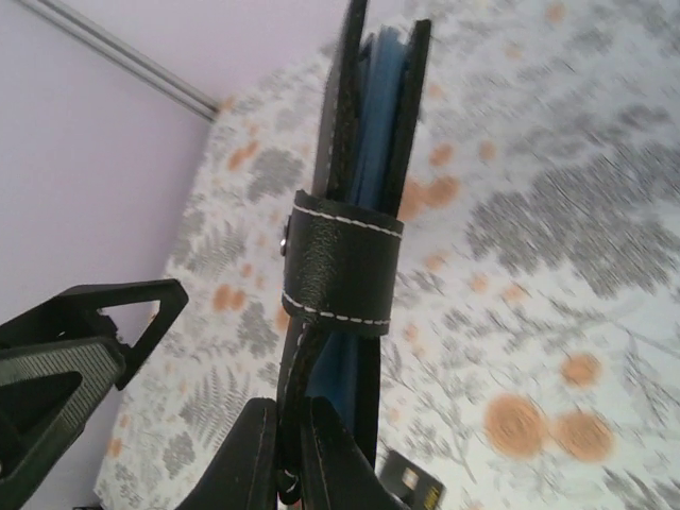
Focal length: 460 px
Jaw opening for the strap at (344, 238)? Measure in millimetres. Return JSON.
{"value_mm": 20}
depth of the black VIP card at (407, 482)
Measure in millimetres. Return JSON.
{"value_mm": 339}
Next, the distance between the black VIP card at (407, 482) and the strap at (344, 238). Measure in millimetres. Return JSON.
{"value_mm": 324}
